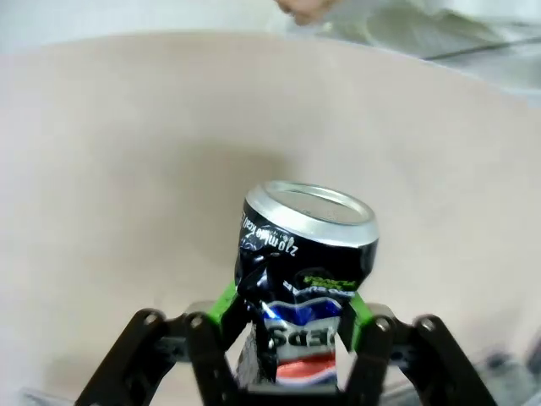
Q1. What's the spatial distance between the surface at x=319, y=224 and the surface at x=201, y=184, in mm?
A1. about 91 millimetres

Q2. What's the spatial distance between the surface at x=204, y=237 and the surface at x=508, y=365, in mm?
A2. about 405 millimetres

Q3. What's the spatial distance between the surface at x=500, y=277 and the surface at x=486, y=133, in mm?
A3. about 155 millimetres

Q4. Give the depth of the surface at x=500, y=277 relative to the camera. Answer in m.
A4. about 0.242 metres

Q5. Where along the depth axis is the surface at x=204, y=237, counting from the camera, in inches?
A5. about 7.2 inches

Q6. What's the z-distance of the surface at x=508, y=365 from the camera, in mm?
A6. about 269 millimetres

